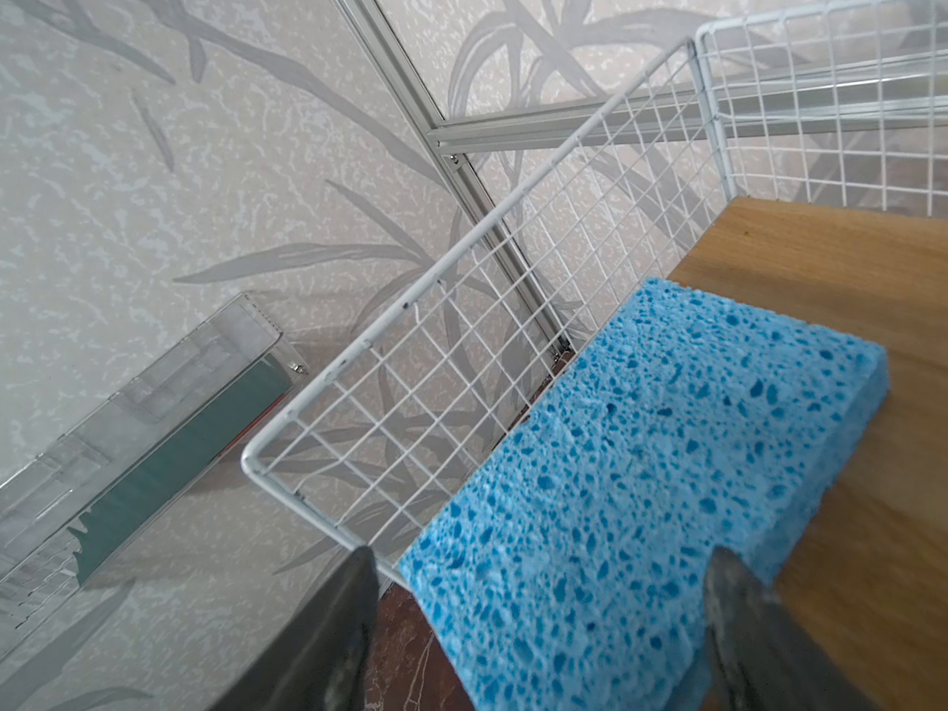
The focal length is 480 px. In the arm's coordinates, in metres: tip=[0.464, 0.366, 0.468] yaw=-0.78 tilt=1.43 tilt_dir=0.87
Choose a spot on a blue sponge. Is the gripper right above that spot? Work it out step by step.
Blue sponge: pixel (682, 448)
Going straight down, the gripper lands at: (580, 616)
Error right in the image ~ 0.033 m
Error up in the image ~ 0.031 m
Image right, in the arm's axes = (cos(yaw), sin(yaw)) = (cos(-0.78), sin(-0.78)) = (0.711, -0.703)
Image up, in the arm's axes = (-sin(yaw), cos(yaw)) = (0.703, 0.711)
Move = error right * image right + error up * image up = 0.033 * (0.711, -0.703) + 0.031 * (0.703, 0.711) = (0.045, -0.001) m
Goal = tip + move = (0.464, 0.366) + (0.045, -0.001) = (0.509, 0.365) m
Length of the move = sqrt(0.045**2 + (-0.001)**2) = 0.045 m
Lined up (within 0.02 m)? 0.045 >= 0.02, so no
